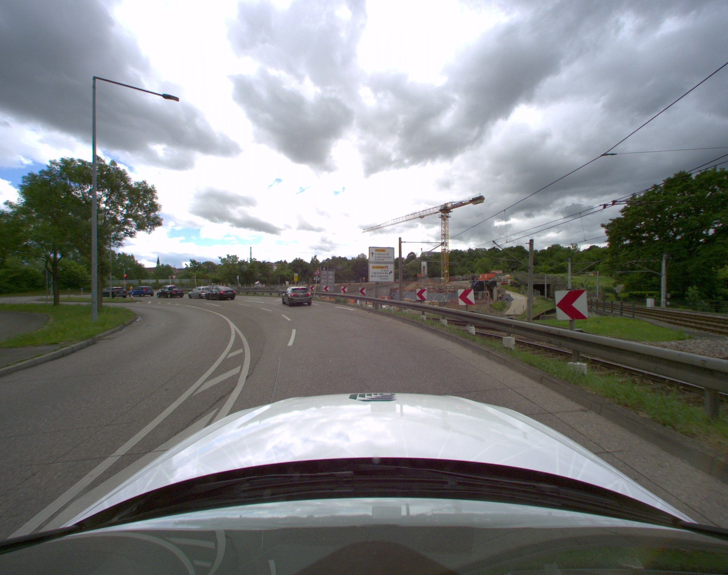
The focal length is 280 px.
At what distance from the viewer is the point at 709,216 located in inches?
1375

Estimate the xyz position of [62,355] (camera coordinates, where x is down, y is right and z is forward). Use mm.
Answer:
(1736, -7801, 7470)

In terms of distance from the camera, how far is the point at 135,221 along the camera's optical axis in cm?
1781

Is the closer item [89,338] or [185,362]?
[185,362]

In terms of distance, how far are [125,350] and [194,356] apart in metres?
2.73

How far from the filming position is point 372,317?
13.7 meters

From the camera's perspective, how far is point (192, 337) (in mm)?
9451

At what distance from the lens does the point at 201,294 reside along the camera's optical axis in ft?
117

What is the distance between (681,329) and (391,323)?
1601cm

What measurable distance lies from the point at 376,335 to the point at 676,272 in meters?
59.9

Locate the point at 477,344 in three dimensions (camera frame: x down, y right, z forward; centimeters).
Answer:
(127, 254, 632)

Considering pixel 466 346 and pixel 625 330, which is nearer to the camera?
pixel 466 346

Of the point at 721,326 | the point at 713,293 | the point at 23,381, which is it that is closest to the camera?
the point at 23,381

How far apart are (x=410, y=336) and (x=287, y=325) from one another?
18.6 ft

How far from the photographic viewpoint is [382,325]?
1066cm

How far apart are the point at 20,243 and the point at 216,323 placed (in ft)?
62.3

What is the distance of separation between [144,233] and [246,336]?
688 inches

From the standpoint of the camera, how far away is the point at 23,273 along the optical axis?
5160 cm

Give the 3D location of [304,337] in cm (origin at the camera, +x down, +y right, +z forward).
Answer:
(151, -182, 868)

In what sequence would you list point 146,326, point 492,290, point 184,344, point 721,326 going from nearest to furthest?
point 184,344, point 146,326, point 721,326, point 492,290

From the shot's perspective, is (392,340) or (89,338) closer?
(392,340)

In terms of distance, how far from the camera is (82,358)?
22.7 feet

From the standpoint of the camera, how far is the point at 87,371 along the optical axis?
5.88 metres
